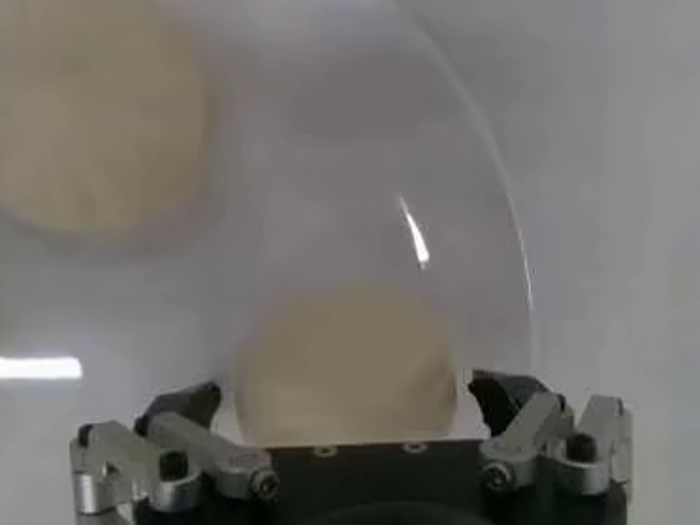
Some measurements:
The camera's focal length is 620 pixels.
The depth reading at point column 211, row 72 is 21.2cm.
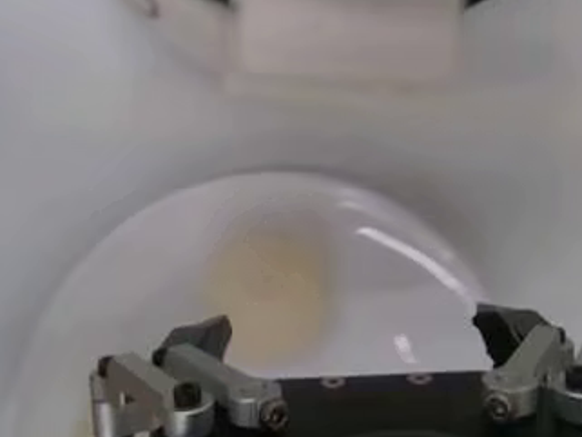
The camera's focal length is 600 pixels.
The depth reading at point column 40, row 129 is 38.3cm.
